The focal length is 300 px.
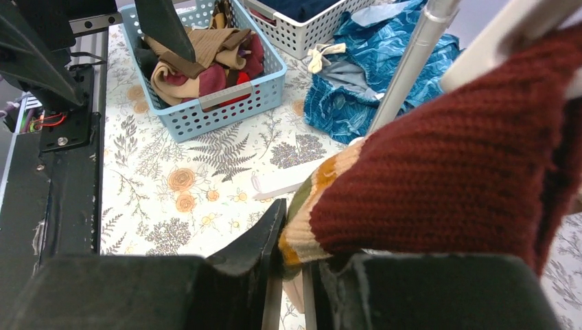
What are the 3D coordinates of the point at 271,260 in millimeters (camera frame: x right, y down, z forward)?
(-6, 26, 84)

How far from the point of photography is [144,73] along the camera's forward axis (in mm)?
466

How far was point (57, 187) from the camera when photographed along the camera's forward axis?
43.1 centimetres

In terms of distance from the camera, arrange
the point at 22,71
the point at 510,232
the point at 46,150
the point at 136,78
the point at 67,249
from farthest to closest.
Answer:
the point at 136,78 > the point at 46,150 > the point at 67,249 > the point at 22,71 > the point at 510,232

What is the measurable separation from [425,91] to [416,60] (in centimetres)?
21.5

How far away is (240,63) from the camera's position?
483mm

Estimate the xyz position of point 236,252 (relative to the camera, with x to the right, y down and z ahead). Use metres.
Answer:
(-0.016, 0.023, 0.081)

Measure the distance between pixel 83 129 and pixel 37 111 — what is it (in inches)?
4.46

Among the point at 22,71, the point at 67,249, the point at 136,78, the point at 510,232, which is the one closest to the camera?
the point at 510,232

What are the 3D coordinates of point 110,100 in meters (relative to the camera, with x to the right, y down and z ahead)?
(-0.330, -0.123, 0.530)

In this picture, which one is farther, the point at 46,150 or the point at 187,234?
the point at 46,150

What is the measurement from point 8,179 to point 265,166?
37.9 cm

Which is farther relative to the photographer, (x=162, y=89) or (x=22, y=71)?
(x=162, y=89)

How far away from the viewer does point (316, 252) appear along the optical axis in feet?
0.254

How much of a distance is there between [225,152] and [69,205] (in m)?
0.231

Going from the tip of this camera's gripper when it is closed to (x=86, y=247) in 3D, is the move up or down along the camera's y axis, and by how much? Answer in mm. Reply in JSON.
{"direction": "down", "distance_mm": 86}

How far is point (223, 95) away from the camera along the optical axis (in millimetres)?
428

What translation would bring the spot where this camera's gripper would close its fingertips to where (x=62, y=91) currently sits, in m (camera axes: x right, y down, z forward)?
(-0.153, -0.069, 0.045)

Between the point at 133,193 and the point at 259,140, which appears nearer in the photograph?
the point at 133,193

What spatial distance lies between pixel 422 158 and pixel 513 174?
17 millimetres

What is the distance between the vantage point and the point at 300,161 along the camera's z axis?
46.8 cm

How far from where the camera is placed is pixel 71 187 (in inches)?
17.02

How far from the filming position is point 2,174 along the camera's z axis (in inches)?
17.32

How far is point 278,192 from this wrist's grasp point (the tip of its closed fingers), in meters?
0.278

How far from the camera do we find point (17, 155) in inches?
17.97

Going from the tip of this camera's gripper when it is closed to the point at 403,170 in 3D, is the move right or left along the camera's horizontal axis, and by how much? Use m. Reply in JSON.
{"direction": "right", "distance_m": 0.024}

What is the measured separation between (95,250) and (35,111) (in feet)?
1.008
